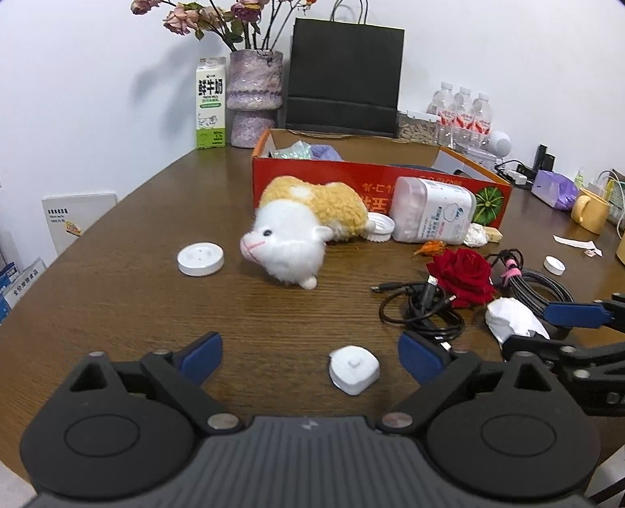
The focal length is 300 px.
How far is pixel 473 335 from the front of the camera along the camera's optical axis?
195 millimetres

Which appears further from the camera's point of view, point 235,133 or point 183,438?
point 235,133

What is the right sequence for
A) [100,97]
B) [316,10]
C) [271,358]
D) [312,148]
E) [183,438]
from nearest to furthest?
[183,438] < [271,358] < [312,148] < [316,10] < [100,97]

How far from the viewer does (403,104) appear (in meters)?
0.717

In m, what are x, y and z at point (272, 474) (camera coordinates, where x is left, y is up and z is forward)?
(0.007, -0.039, 0.042)

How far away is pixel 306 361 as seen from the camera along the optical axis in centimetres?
17.3

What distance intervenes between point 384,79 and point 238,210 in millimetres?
488

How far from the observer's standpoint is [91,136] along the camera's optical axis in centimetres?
72.4

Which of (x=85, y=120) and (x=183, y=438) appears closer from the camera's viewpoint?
(x=183, y=438)

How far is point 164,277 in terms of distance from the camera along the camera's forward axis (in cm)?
23.1

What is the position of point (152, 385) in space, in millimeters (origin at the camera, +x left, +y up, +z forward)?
(50, -40, 76)

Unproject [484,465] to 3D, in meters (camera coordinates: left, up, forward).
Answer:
(-0.033, -0.040, 0.038)

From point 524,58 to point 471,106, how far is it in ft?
0.953

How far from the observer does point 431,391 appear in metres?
0.070

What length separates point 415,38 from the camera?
0.612 m

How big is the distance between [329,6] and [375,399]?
83.8 centimetres

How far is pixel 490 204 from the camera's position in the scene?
1.097ft

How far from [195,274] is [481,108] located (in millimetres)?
847

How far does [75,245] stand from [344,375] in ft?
1.059

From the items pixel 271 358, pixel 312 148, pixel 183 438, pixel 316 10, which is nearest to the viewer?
pixel 183 438

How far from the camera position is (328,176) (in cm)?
30.5

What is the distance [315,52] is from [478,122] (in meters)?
0.479
